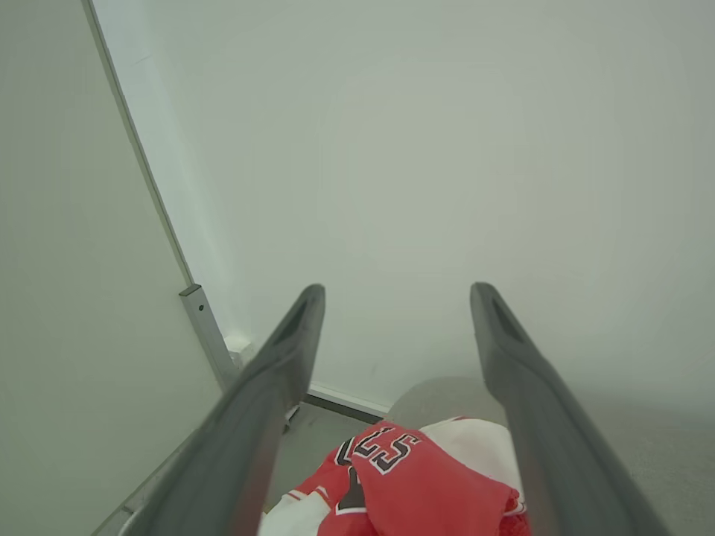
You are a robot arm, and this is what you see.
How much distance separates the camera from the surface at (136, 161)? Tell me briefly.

It's 66.0 centimeters away.

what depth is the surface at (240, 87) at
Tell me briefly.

Around 60.2 centimeters.

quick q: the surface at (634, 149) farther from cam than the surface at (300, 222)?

Nope

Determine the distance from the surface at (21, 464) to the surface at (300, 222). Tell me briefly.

Roughly 56.6 centimeters in a straight line.

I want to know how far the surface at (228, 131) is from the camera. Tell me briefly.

The camera is 65.0 centimeters from the surface at (228, 131).

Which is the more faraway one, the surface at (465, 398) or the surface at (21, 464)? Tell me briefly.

Looks like the surface at (21, 464).

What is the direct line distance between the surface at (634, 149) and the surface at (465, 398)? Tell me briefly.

35.8 centimeters or so.

